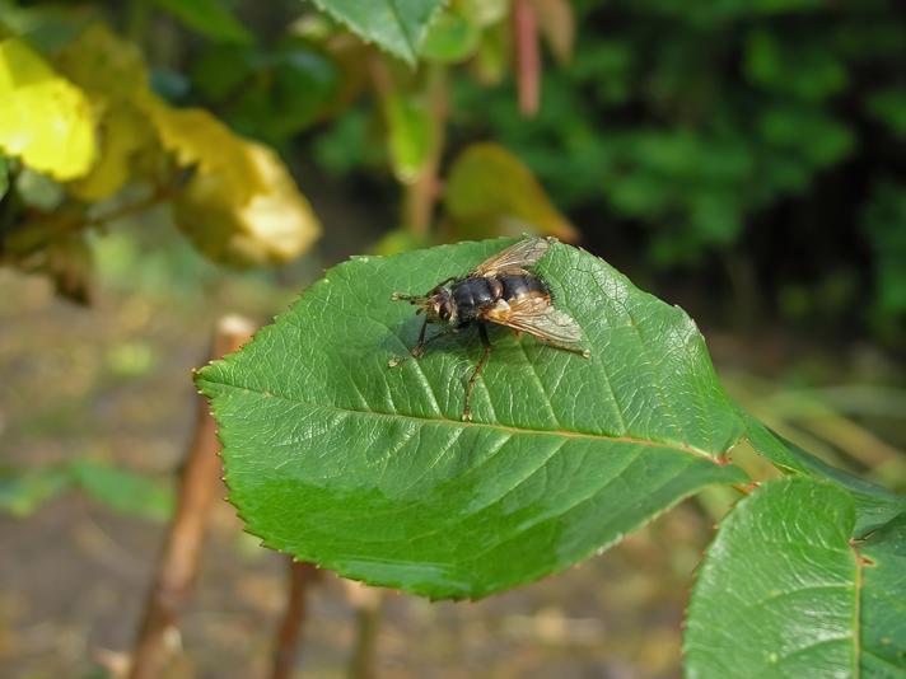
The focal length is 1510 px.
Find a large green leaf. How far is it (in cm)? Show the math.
Pixel: (446, 472)
Edges: (224, 441), (736, 415)
Apparent span = sqrt((736 - 224)**2 + (441 - 415)**2) = 513 px
Actual span ~ 4.3 cm
Depth = focal length * actual span / apparent span = 1510 * 4.3 / 513 = 12.7 cm
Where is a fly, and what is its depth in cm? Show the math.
Pixel: (496, 305)
Edges: (392, 298), (570, 315)
Apparent span = sqrt((570 - 392)**2 + (315 - 298)**2) = 179 px
Actual span ~ 1.8 cm
Depth = focal length * actual span / apparent span = 1510 * 1.8 / 179 = 15.2 cm
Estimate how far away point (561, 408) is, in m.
0.127
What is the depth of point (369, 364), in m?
0.131
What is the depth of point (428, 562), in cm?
11.4
